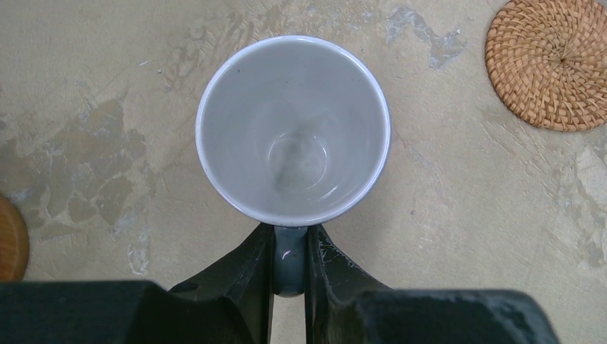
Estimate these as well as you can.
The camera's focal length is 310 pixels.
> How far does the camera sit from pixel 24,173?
193 mm
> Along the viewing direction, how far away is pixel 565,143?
210 mm
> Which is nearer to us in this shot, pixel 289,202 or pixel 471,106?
pixel 289,202
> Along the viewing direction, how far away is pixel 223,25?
213 mm
